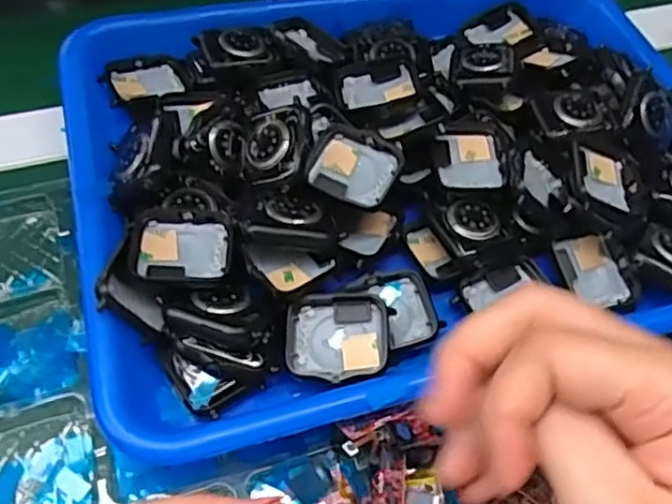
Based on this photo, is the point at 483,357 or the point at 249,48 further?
the point at 249,48

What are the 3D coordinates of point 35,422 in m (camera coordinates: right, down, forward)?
(-0.125, 0.071, 0.284)

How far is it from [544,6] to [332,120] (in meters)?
0.189

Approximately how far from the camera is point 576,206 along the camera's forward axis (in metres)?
0.311

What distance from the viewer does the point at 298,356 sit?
0.922 feet

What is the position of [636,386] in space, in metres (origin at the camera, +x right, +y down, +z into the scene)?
(0.075, 0.034, 0.171)

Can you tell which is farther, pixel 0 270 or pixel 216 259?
pixel 0 270

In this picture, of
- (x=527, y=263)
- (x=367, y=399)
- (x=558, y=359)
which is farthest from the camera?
(x=527, y=263)

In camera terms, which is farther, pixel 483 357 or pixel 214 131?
pixel 214 131

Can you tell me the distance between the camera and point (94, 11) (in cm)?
106.0

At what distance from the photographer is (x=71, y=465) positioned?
0.273 m

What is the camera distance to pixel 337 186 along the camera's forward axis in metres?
0.313

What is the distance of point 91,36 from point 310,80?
4.53 inches

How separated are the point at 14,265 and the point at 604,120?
296 millimetres

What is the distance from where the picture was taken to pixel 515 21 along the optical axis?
417 millimetres

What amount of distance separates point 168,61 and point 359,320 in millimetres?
188

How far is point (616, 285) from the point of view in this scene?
1.051 feet

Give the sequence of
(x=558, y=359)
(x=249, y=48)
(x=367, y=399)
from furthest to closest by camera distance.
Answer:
1. (x=249, y=48)
2. (x=367, y=399)
3. (x=558, y=359)

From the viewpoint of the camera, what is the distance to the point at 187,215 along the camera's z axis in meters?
0.295

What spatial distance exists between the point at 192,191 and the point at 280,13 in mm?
137

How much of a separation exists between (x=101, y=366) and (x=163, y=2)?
965 millimetres

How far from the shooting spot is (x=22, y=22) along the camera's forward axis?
3.354 ft

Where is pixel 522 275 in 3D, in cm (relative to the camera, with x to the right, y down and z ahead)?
(8.7, 1.1, 31.7)
